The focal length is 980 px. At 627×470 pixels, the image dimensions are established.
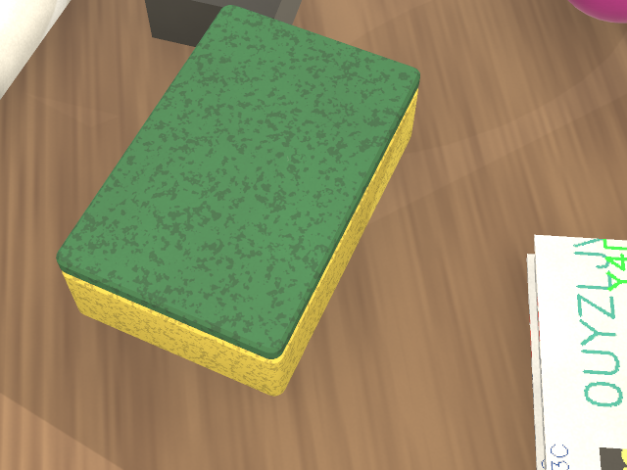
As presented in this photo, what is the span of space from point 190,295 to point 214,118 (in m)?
0.06

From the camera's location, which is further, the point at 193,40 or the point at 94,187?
the point at 193,40

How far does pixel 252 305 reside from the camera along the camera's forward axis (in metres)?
0.26

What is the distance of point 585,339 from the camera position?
274mm

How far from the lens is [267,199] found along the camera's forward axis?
273 mm

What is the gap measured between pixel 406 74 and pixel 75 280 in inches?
4.49

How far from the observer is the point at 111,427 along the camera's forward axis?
0.27 m

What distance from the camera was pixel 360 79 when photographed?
295 mm

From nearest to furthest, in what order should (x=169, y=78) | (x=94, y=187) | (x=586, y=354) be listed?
(x=586, y=354), (x=94, y=187), (x=169, y=78)

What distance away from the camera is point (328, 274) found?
27.5 centimetres

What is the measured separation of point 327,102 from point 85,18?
4.37 inches

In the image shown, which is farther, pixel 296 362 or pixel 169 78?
pixel 169 78

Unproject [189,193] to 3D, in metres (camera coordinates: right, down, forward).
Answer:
(-0.034, -0.012, 0.274)

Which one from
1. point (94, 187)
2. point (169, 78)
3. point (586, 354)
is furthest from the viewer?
point (169, 78)

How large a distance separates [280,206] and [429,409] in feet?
0.23

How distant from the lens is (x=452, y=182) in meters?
0.32

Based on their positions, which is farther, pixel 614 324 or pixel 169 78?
pixel 169 78

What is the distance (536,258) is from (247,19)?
0.12 m

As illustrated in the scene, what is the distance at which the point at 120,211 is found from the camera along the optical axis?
0.889 feet

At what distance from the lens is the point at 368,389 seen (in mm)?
280

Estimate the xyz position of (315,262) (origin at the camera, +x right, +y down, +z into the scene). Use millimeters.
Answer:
(1, 7, 263)

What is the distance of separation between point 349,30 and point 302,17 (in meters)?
0.02

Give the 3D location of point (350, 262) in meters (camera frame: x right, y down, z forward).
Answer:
(0.011, 0.009, 0.301)
